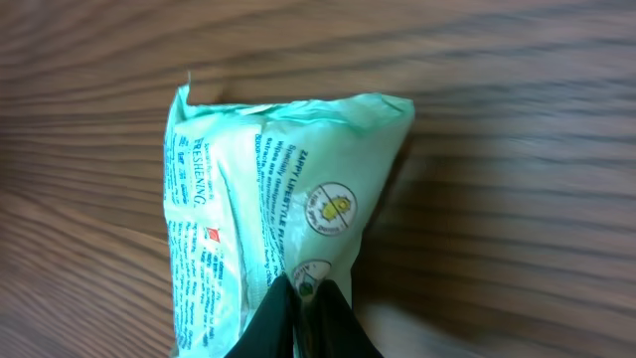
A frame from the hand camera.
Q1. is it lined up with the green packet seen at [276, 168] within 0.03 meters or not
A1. no

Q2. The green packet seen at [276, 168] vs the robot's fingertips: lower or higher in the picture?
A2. higher

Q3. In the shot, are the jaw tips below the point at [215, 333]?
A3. no

